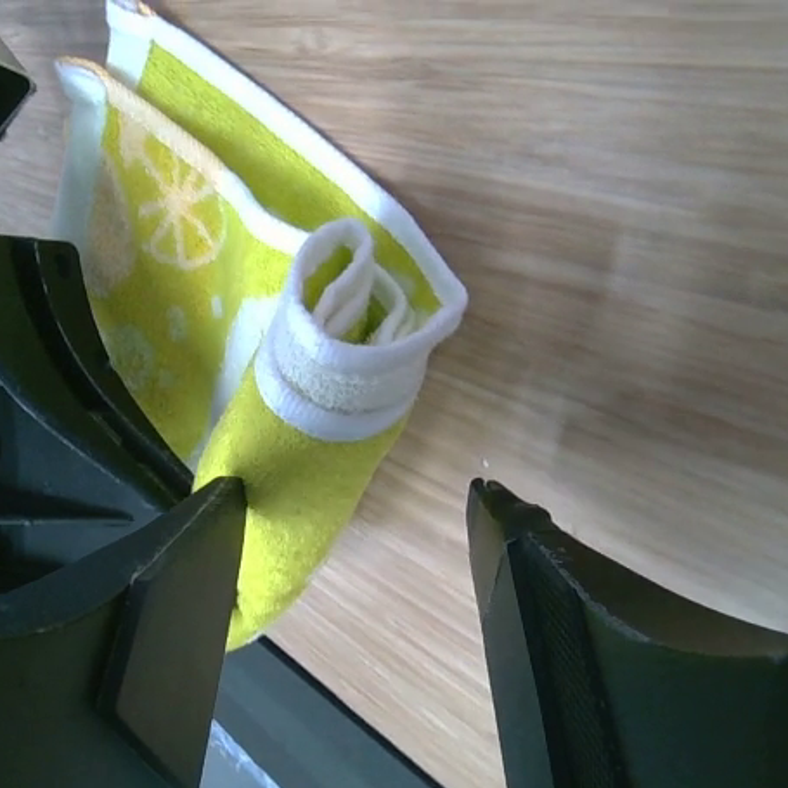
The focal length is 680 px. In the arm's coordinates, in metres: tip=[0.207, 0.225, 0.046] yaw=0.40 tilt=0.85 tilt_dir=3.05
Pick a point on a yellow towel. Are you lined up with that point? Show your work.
Yellow towel: at (277, 312)
Spot straight below the gripper: (368, 488)
Error right in the image ≈ -0.018 m
Error up in the image ≈ 0.039 m
Image right, in the arm's axes = (cos(yaw), sin(yaw)) = (cos(0.40), sin(0.40)) = (0.921, 0.389)
Image up, in the arm's axes = (-sin(yaw), cos(yaw)) = (-0.389, 0.921)
Move = error right · image right + error up · image up = -0.018 · (0.921, 0.389) + 0.039 · (-0.389, 0.921) = (-0.032, 0.029) m
Target = tip + move = (0.207, 0.225) + (-0.032, 0.029) = (0.175, 0.254) m
Length of the move = √((-0.032)² + 0.029²) = 0.043 m
Lined up (within 0.02 m)? 0.043 ≥ 0.02, so no
